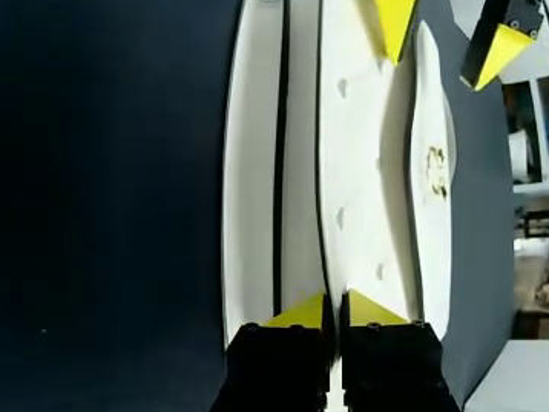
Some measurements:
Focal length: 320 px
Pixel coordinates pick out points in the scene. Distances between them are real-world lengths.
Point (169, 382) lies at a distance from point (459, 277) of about 31.6 cm.
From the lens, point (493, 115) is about 45.9 cm away.
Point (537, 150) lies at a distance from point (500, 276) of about 214.2 cm.
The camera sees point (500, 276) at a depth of 45.4 cm.
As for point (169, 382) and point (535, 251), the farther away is point (535, 251).
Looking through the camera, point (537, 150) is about 182.1 cm away.
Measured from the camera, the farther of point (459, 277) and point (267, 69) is point (459, 277).
